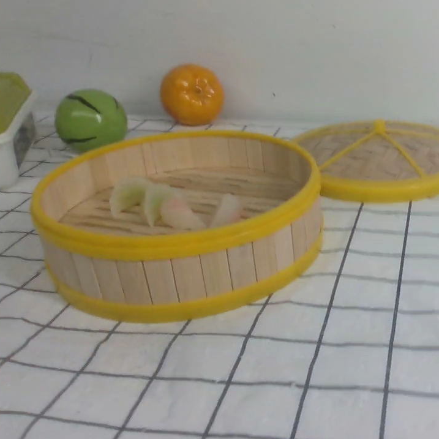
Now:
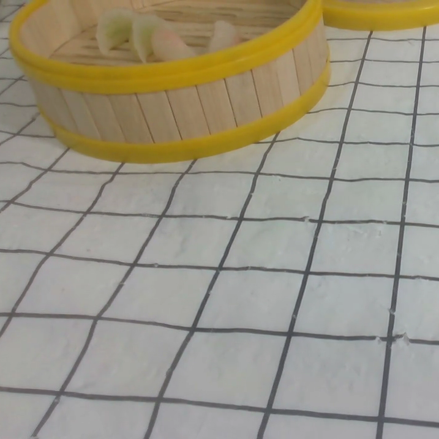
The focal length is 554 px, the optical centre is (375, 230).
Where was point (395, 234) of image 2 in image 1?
[378, 402]
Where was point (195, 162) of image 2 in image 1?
[189, 323]
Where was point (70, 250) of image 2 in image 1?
[60, 412]
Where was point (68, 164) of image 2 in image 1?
[66, 321]
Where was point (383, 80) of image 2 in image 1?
[371, 248]
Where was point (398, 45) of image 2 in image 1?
[386, 217]
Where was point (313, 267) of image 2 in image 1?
[298, 436]
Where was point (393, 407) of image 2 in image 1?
out of view
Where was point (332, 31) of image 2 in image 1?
[326, 201]
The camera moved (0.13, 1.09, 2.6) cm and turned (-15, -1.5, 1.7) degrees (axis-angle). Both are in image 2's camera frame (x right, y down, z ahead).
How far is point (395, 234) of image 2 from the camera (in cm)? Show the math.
Same point in image 1: (378, 402)
Lens distortion: small
Without the rotation = (378, 402) rotated by (15, 1.5, -1.7) degrees = (395, 251)
Shift in y = 251 − 234 = 17 px
Pixels from centre = 251 − 230 = 21 px
Depth = (focal length × move down − pixels from centre × move ahead) / shift = (554 × 1.09 − 21 × 2.6) / 17 = (603.86 − 54.6) / 17 = 549.26 / 17 = 32.3 cm
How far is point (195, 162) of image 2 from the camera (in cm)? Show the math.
Same point in image 1: (189, 323)
Lens distortion: small
Without the rotation = (189, 323) rotated by (15, 1.5, -1.7) degrees = (208, 182)
Shift in y = 182 − 162 = 20 px
Pixels from centre = 182 − 230 = -48 px
Depth = (focal length × move down − pixels from centre × move ahead) / shift = (554 × 1.09 − (-48) × 2.6) / 20 = (603.86 − (-124.8)) / 20 = 728.66 / 20 = 36.4 cm
